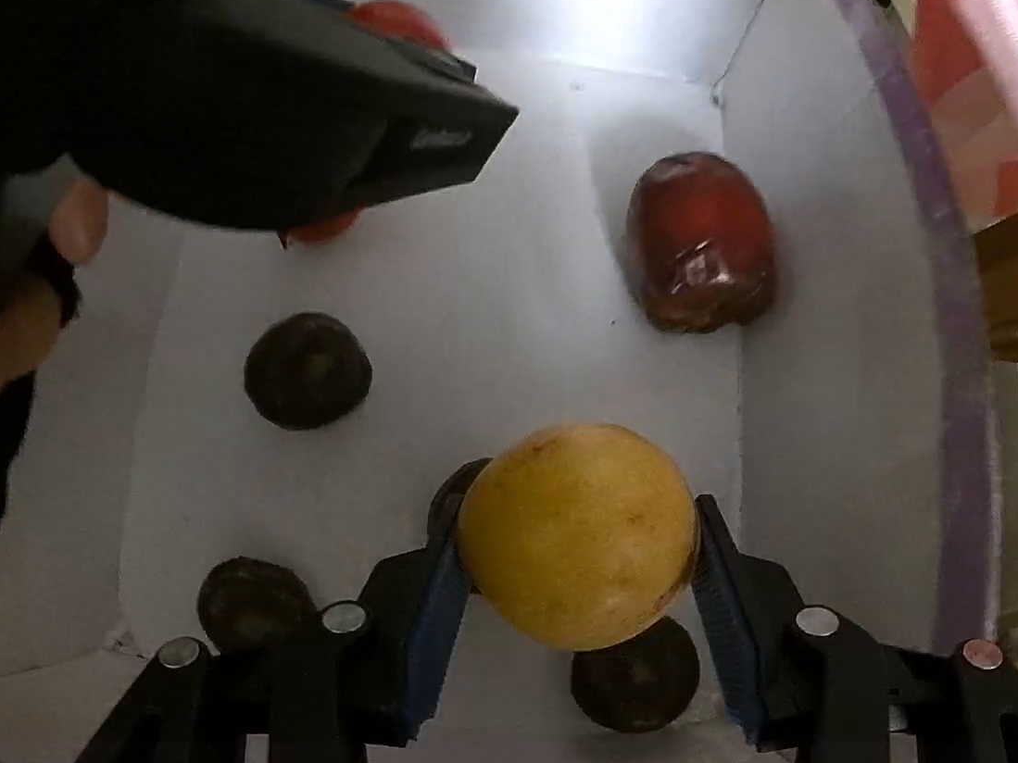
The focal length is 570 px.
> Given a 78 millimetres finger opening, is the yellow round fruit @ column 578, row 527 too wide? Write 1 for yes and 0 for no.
0
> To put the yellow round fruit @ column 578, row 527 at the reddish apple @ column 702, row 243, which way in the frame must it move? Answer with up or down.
Up
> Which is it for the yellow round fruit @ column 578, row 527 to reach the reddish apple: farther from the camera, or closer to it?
Farther
